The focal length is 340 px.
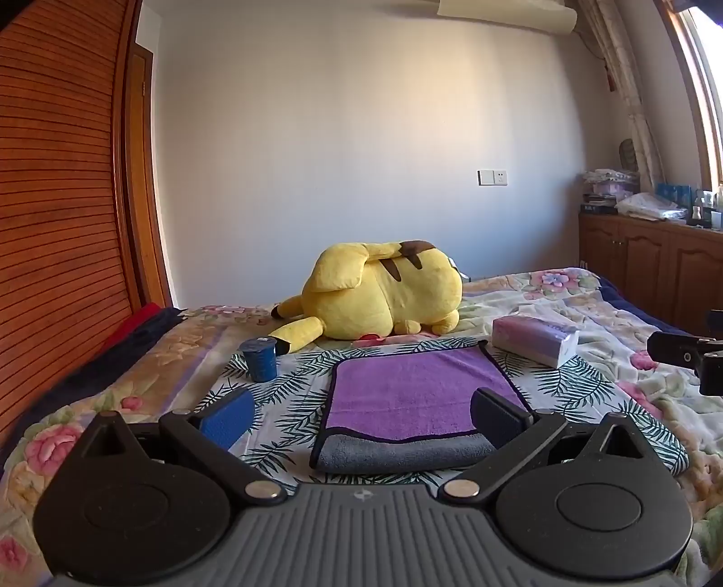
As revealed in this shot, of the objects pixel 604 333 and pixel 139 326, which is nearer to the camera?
pixel 604 333

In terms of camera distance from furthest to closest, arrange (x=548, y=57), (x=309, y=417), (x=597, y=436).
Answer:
1. (x=548, y=57)
2. (x=309, y=417)
3. (x=597, y=436)

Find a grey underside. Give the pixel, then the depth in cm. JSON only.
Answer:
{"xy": [401, 456], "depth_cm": 34.6}

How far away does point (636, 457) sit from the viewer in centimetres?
6.0

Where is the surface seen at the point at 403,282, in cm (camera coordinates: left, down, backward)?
(-9.1, -7.1, -78.5)

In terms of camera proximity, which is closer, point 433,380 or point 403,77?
point 433,380

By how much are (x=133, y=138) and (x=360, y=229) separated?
144.4cm

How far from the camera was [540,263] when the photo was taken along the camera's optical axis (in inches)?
71.09

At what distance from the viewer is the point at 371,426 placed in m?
0.43

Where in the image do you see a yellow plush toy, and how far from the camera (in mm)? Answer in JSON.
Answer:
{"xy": [379, 293], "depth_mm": 779}

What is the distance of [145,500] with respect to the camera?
4.8 cm

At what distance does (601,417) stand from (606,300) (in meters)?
0.69

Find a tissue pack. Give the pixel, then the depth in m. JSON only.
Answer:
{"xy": [532, 338], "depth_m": 0.552}

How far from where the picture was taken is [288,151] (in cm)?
162.8

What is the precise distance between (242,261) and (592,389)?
5.831 ft

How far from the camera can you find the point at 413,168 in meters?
1.67

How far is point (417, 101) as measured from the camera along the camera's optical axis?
1.55 metres

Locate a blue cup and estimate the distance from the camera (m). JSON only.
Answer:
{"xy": [258, 358], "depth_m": 0.565}

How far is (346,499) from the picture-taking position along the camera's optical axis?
0.06 meters

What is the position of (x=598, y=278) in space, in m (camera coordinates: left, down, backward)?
(-0.832, -0.122, -0.982)

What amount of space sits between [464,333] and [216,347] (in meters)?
0.59

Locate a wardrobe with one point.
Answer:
(54, 203)

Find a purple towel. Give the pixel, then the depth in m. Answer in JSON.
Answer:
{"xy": [409, 391], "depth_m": 0.510}
